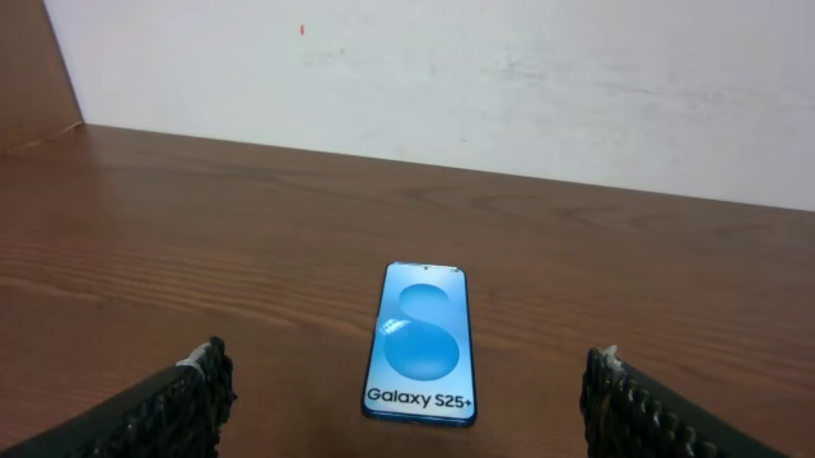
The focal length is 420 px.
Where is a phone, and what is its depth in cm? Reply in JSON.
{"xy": [420, 381], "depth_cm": 28.1}
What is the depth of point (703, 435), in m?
0.062
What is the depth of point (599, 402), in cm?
9.2
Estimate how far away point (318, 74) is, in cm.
56.5
